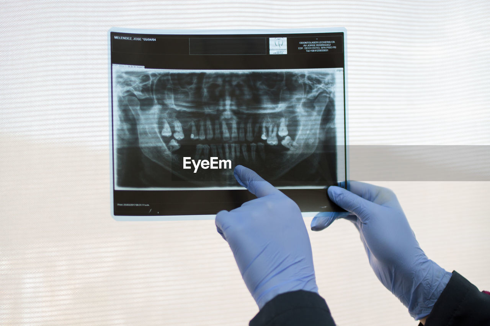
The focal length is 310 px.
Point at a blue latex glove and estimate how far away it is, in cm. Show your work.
Position in the image: (268, 240)
Endpoints: (240, 165), (287, 291)
Size in the image = sqrt((287 - 240)^2 + (291 - 165)^2) = 134 px
Actual size: about 13.5 cm
Depth = focal length * actual size / size in the image = 310 * 13.5 / 134 = 31.2 cm
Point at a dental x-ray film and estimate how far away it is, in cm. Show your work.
Position in the image: (224, 118)
Endpoints: (110, 134), (344, 101)
Size in the image = sqrt((344 - 110)^2 + (134 - 101)^2) = 236 px
Actual size: about 26.3 cm
Depth = focal length * actual size / size in the image = 310 * 26.3 / 236 = 34.5 cm
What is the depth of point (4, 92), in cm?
37.0
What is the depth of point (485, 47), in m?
0.406
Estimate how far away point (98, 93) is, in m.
0.372
